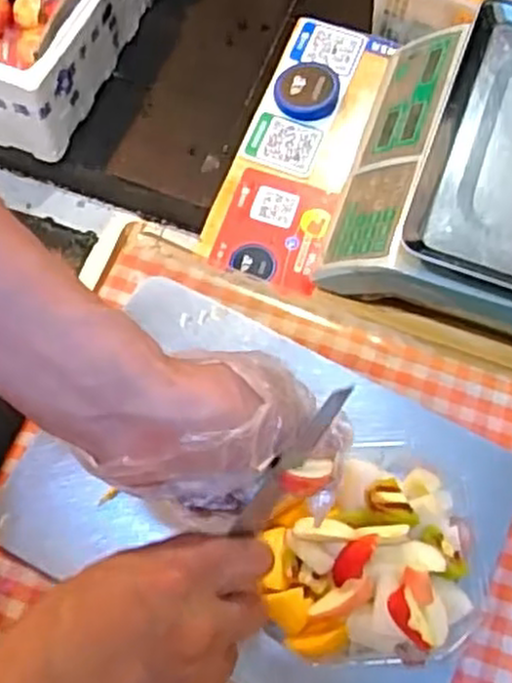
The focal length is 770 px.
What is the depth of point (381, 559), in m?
0.498
